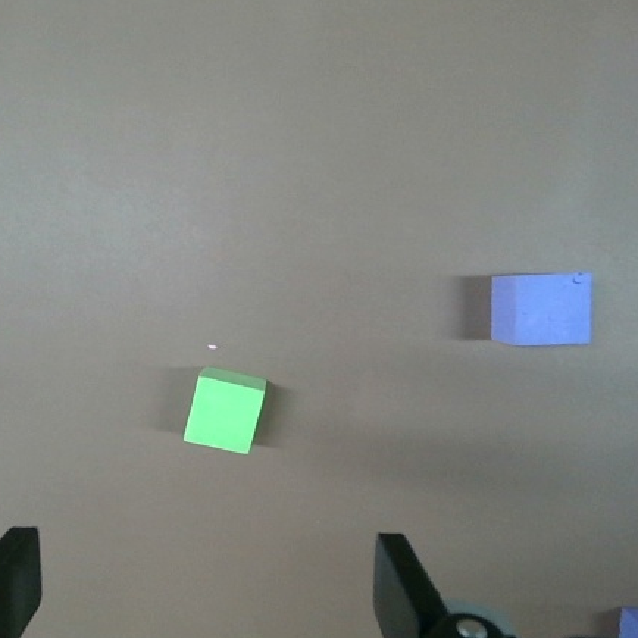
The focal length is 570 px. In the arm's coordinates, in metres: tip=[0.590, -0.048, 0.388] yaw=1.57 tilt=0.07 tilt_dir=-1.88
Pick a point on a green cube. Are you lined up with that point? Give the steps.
Green cube: at (228, 397)
Going straight down, the gripper lands at: (257, 390)
Error right in the picture ≈ -0.025 m
Error up in the picture ≈ -0.006 m
Picture right, in the arm's axes = (cos(yaw), sin(yaw)) = (cos(1.57), sin(1.57)) = (0.001, 1.000)
Picture up, in the arm's axes = (-sin(yaw), cos(yaw)) = (-1.000, 0.001)
Move = error right × picture right + error up × picture up = -0.025 × (0.001, 1.000) + (-0.006) × (-1.000, 0.001) = (0.006, -0.025) m
Target = tip + move = (0.590, -0.048) + (0.006, -0.025) = (0.596, -0.073) m
Distance to move = √(0.006² + (-0.025)²) = 0.026 m
Lined up (within 0.02 m)? 0.026 ≥ 0.02, so no
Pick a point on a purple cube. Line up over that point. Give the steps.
Purple cube: at (544, 309)
Going straight down, the gripper lands at: (257, 390)
Error right in the picture ≈ 0.243 m
Error up in the picture ≈ 0.067 m
Picture right, in the arm's axes = (cos(yaw), sin(yaw)) = (cos(1.57), sin(1.57)) = (0.001, 1.000)
Picture up, in the arm's axes = (-sin(yaw), cos(yaw)) = (-1.000, 0.001)
Move = error right × picture right + error up × picture up = 0.243 × (0.001, 1.000) + 0.067 × (-1.000, 0.001) = (-0.067, 0.243) m
Target = tip + move = (0.590, -0.048) + (-0.067, 0.243) = (0.523, 0.195) m
Distance to move = √((-0.067)² + 0.243²) = 0.252 m
Lined up to begin with (within 0.02 m)? 0.252 ≥ 0.02, so no
